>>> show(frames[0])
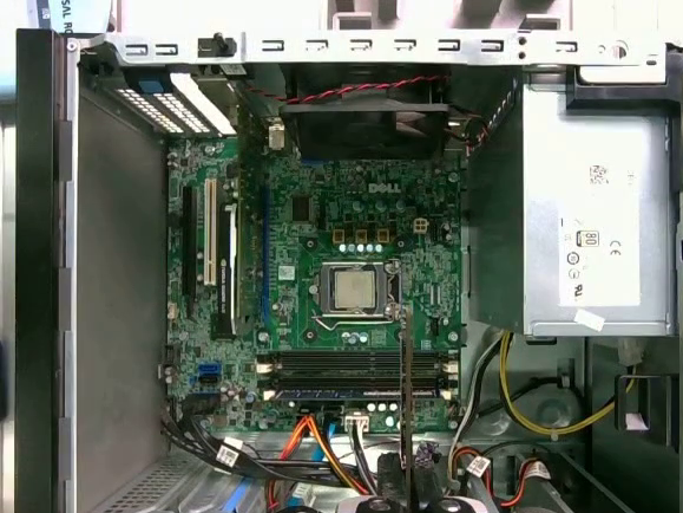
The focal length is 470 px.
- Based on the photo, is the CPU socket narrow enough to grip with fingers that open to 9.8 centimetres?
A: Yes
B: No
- A: Yes
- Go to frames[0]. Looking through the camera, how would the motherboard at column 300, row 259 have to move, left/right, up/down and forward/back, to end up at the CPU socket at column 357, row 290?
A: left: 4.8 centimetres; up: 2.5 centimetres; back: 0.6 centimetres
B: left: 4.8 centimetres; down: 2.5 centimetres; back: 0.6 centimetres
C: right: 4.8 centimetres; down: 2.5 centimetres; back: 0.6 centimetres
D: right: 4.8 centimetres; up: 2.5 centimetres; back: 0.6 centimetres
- C: right: 4.8 centimetres; down: 2.5 centimetres; back: 0.6 centimetres
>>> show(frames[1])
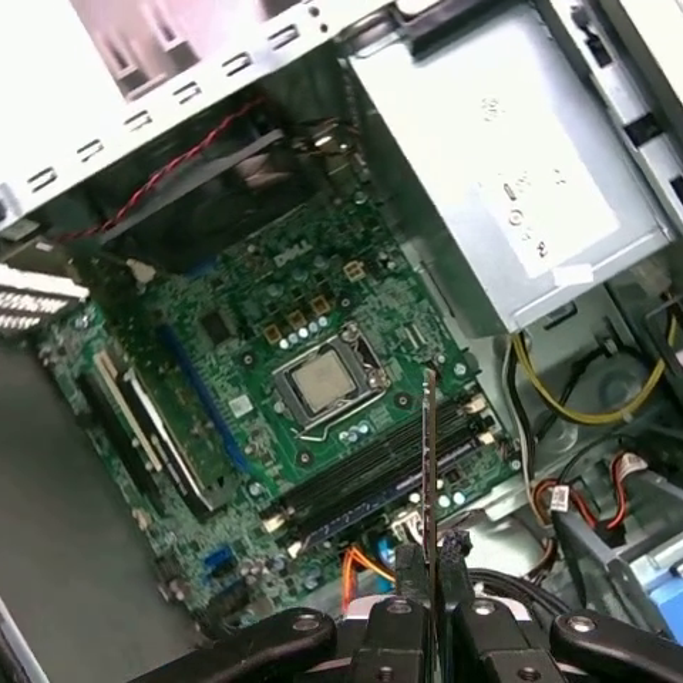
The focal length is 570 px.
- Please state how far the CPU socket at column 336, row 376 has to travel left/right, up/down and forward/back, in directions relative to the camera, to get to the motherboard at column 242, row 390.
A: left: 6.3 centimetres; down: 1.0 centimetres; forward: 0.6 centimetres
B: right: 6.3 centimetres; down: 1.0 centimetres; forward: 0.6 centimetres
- A: left: 6.3 centimetres; down: 1.0 centimetres; forward: 0.6 centimetres
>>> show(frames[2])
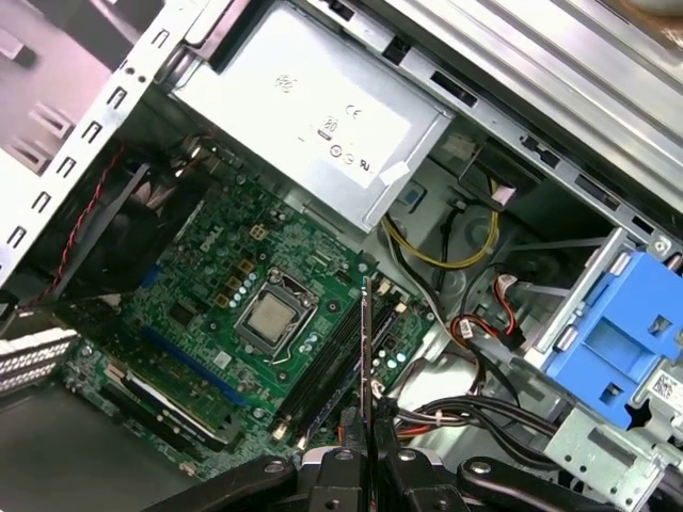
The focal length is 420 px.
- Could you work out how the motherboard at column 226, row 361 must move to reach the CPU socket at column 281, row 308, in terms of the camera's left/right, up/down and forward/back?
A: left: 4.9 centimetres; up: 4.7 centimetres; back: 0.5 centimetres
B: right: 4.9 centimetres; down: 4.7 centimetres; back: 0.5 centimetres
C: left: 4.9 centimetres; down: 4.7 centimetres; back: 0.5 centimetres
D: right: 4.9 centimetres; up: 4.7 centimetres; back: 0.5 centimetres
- D: right: 4.9 centimetres; up: 4.7 centimetres; back: 0.5 centimetres
